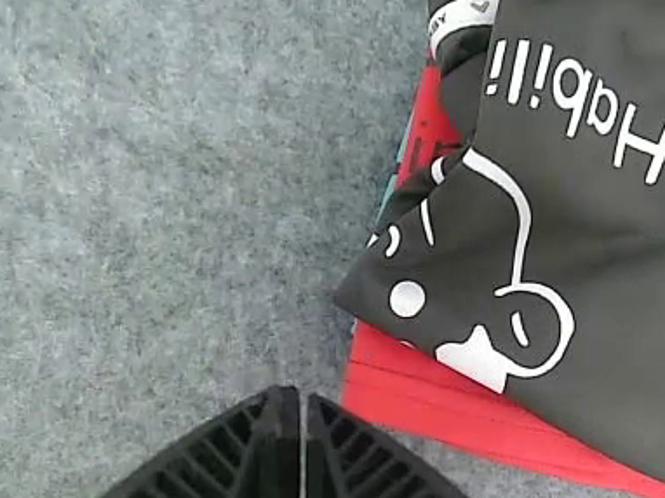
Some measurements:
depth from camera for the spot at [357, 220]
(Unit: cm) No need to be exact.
27
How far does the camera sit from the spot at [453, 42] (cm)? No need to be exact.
23
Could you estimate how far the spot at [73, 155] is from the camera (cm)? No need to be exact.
25
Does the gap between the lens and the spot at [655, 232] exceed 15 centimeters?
Yes.
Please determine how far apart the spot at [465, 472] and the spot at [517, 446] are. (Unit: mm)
51
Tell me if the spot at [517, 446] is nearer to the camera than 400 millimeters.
Yes.
